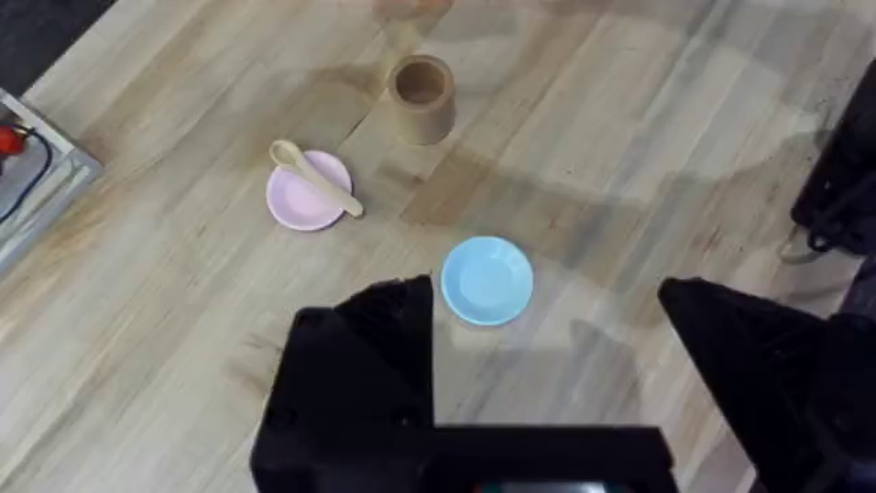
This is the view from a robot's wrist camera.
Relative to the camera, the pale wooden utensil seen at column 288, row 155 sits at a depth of 46.7 centimeters.
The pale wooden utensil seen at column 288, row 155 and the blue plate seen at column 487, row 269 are 21.4 centimeters apart.
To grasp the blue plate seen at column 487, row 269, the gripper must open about 7.8 centimeters.
